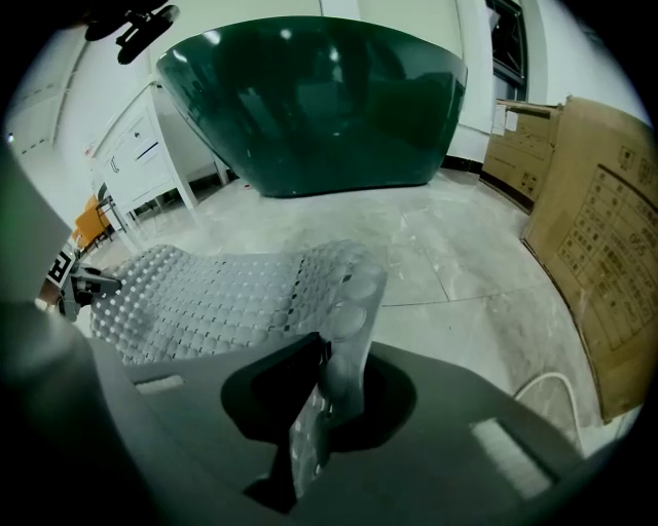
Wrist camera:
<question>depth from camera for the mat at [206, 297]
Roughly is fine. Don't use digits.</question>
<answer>Ten inches.</answer>
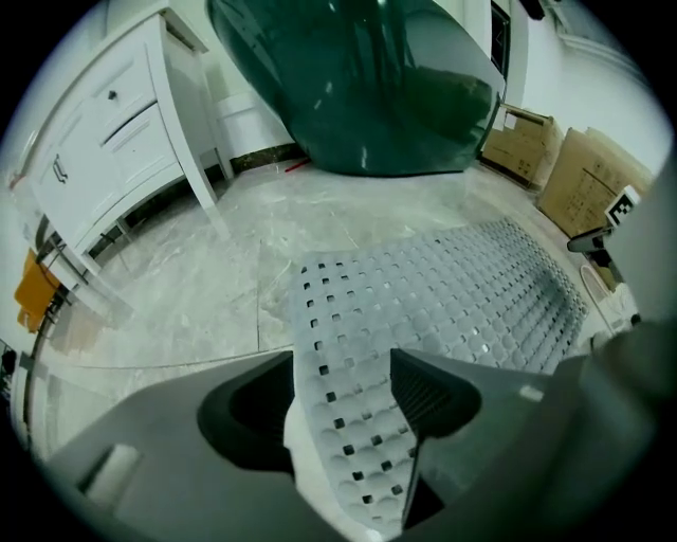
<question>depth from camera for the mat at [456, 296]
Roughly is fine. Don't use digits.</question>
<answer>Eight inches.</answer>
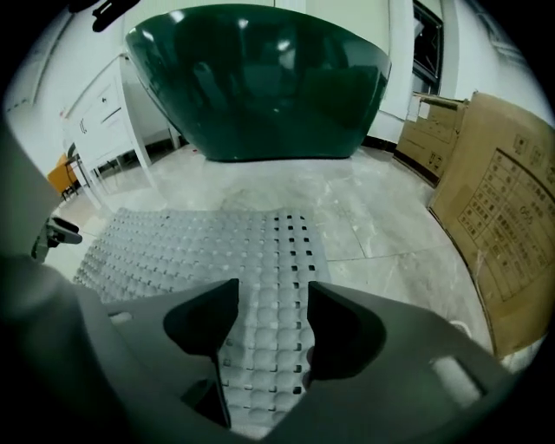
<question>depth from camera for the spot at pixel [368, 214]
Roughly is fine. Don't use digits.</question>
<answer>Eleven inches.</answer>
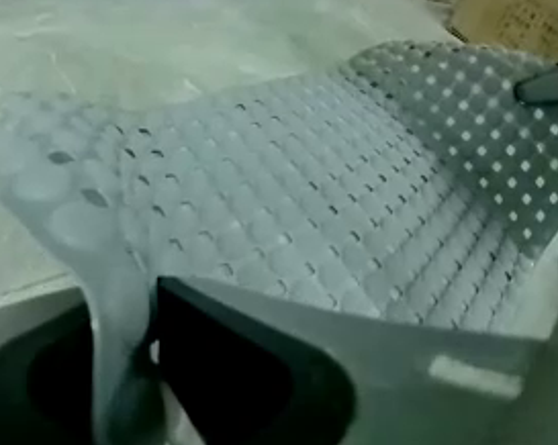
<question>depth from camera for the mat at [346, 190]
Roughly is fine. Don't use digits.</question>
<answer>Twelve inches.</answer>
